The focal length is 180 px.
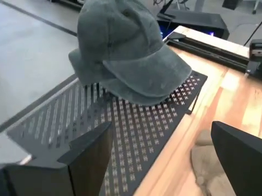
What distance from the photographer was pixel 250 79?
56.1 centimetres

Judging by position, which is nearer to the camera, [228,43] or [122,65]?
[122,65]

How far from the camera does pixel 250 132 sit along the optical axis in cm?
42.6

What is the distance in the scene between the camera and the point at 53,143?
27.0 centimetres

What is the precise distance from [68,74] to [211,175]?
1719mm

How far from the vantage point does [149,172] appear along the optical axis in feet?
1.213

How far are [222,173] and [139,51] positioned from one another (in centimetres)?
28.0

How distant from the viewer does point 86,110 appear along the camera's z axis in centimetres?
31.1

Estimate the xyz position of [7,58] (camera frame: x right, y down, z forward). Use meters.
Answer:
(-1.289, -0.417, 1.987)

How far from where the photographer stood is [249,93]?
1.698 ft

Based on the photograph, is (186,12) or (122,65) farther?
(186,12)

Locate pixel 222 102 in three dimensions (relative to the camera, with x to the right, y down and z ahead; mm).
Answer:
(270, 14, 497)

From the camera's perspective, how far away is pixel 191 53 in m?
0.664

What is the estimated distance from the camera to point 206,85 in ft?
1.791

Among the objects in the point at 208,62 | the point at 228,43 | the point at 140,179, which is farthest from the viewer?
the point at 228,43

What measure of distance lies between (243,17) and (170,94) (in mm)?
3172

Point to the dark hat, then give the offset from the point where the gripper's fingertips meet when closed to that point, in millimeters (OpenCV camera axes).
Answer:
(128, 51), offset (-25, -99, 197)

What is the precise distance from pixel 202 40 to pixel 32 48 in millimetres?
2023
